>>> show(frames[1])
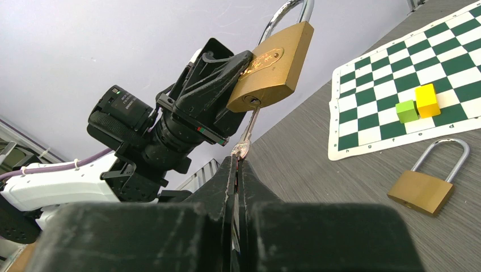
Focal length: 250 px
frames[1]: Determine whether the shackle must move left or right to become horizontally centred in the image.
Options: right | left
left
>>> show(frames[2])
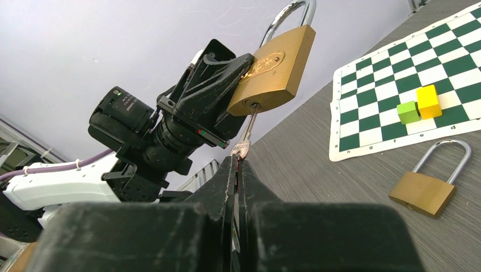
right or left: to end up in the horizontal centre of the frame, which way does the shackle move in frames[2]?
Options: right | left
left
